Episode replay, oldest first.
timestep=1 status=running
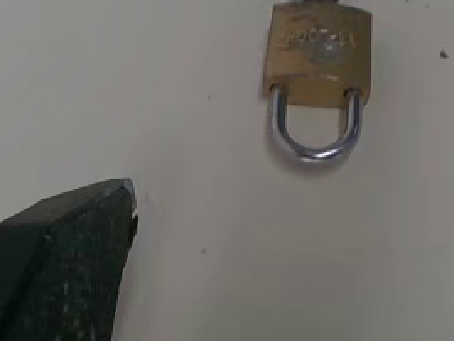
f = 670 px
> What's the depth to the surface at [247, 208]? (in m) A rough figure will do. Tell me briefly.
The depth is 0.14 m.
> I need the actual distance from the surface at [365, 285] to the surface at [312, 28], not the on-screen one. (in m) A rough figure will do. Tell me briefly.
Close to 0.06 m.
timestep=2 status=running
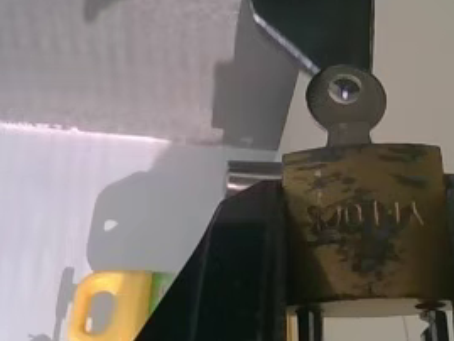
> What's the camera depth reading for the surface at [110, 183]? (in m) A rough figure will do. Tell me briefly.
The depth is 0.79 m.
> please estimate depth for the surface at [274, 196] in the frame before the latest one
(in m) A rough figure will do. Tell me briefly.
The depth is 0.14 m.
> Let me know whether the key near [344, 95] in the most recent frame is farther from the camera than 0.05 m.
yes
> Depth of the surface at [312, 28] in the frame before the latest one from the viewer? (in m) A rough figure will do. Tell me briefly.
Estimated at 0.15 m.
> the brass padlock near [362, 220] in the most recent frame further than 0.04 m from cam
yes
